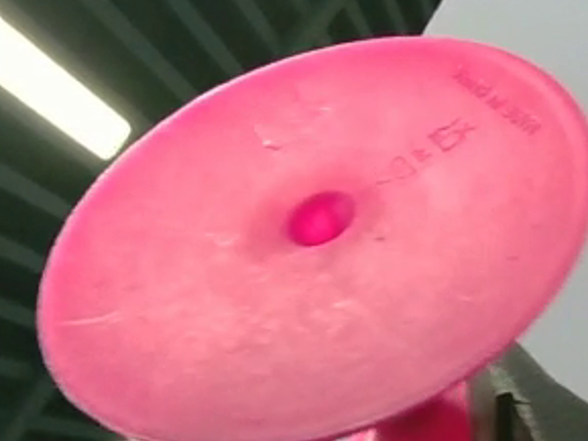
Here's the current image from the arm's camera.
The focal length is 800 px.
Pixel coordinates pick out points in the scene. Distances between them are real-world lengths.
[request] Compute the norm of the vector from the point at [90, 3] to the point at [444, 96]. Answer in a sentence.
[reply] A straight line from the point at [90, 3] to the point at [444, 96] would be 187 cm long.
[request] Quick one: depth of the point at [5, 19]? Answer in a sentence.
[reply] Seen from the camera, the point at [5, 19] lies at a depth of 176 cm.
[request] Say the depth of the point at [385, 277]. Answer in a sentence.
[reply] The camera is separated from the point at [385, 277] by 9 cm.
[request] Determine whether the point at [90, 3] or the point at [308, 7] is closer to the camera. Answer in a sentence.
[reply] In the comparison between the point at [90, 3] and the point at [308, 7], the closer to the camera is the point at [90, 3].
